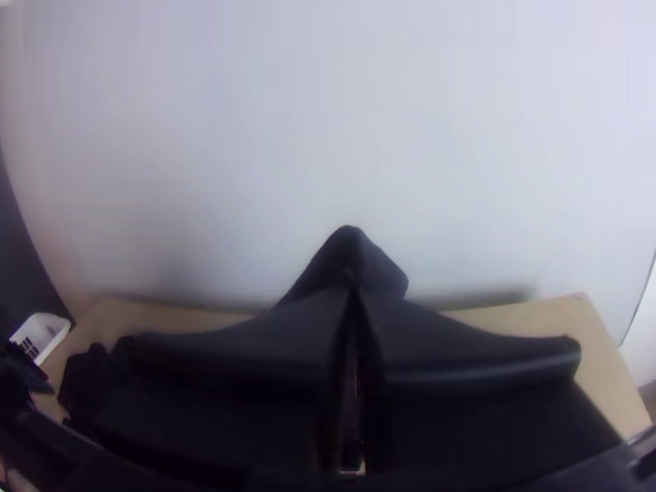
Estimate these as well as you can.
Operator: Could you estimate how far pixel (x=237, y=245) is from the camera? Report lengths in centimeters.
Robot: Along the camera's viewing axis, pixel (x=237, y=245) is 71 cm out.
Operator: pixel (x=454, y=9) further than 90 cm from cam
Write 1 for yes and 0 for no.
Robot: 0
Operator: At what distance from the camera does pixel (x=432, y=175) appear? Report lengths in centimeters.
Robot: Along the camera's viewing axis, pixel (x=432, y=175) is 53 cm out.
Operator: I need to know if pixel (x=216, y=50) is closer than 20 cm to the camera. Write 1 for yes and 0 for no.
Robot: 0
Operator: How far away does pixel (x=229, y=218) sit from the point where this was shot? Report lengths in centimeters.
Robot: Looking through the camera, pixel (x=229, y=218) is about 68 cm away.
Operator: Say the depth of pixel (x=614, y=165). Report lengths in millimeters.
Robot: From the viewpoint of this photo, pixel (x=614, y=165) is 424 mm away.
